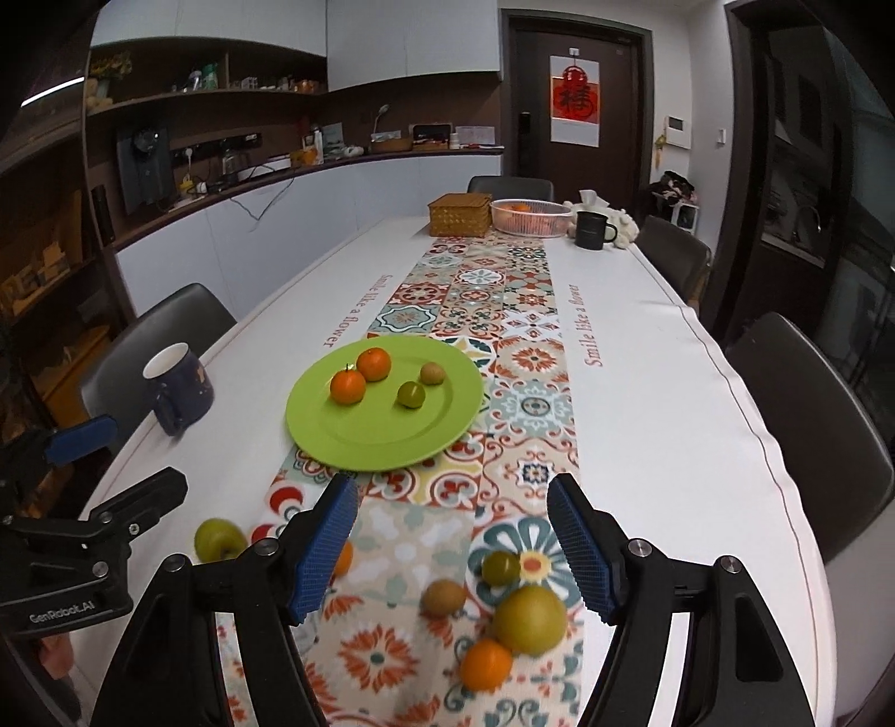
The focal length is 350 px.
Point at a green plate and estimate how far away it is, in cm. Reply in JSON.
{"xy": [347, 441], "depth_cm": 33.2}
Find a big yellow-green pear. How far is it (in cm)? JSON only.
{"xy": [528, 618], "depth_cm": 16.7}
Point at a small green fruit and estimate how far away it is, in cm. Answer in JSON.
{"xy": [411, 394], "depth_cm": 35.8}
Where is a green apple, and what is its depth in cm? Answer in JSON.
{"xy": [218, 540], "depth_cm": 20.4}
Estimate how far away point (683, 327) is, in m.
0.514
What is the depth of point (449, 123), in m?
1.710
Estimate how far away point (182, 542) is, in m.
0.234
